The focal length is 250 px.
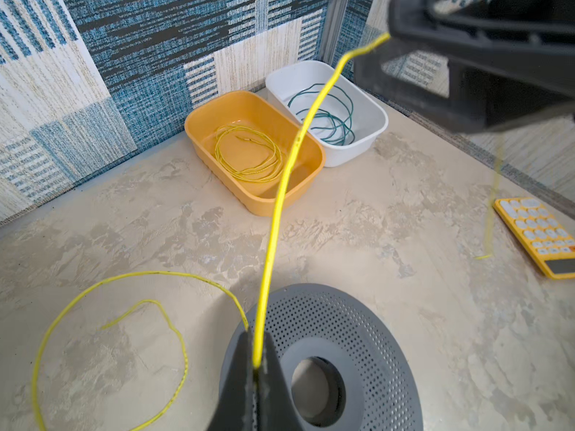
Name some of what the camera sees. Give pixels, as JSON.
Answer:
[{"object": "yellow cable", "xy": [274, 222]}]

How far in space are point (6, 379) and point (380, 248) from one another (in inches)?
21.01

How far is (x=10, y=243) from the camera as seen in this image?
0.34 metres

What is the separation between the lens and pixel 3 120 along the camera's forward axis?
0.960 feet

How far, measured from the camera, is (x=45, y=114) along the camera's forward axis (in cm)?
32.5

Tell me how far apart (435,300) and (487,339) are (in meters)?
0.07

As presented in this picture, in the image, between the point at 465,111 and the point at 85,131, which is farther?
the point at 85,131

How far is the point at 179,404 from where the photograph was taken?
0.928 feet

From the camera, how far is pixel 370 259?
1.347 feet

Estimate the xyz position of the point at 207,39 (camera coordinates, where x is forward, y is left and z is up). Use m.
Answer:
(0.444, 0.154, 0.317)

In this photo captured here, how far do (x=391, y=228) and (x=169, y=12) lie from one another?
50.0 centimetres

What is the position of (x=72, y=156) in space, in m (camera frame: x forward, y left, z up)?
(0.386, 0.379, 0.097)

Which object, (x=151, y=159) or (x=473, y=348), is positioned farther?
(x=151, y=159)

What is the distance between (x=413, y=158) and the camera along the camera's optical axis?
53.7 cm

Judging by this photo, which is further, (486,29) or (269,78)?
(269,78)

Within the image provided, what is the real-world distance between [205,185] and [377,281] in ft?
1.06

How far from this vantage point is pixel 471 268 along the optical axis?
1.407 feet

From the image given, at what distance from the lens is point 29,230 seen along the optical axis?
1.147 feet
